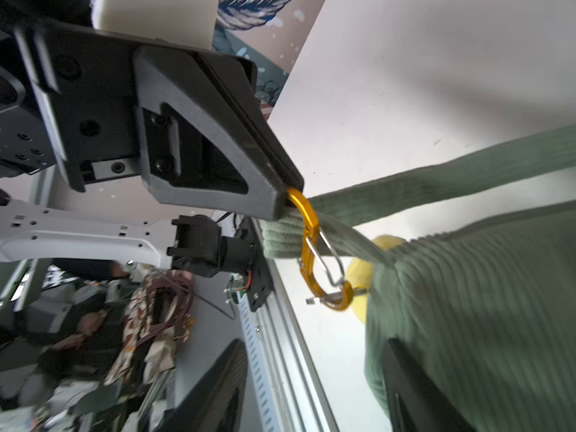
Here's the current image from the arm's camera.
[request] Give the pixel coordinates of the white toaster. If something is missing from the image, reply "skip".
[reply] skip
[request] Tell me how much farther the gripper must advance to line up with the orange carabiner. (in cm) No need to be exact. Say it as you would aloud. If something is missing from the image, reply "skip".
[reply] two centimetres
